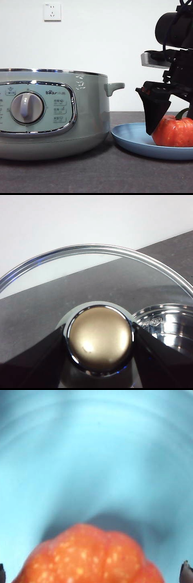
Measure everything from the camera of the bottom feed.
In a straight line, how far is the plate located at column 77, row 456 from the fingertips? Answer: 7.2 centimetres
